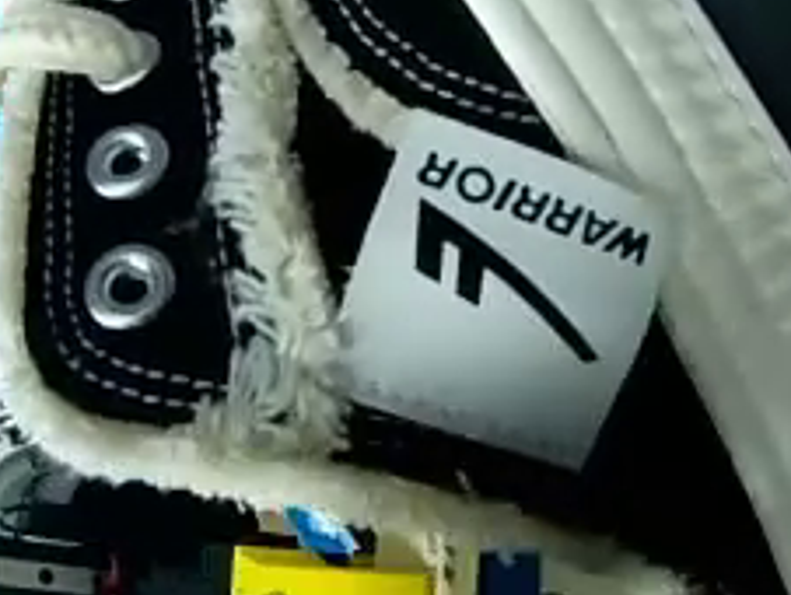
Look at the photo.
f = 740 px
1. Taking the camera as the origin, where is the small white label? Express it as x, y, z in cm along x right, y down, z forward.
1.2, -0.5, 8.3
2. Assuming the axes x right, y down, z forward, what is the location of the shoe in cm relative to the camera?
-0.8, -3.4, 9.4
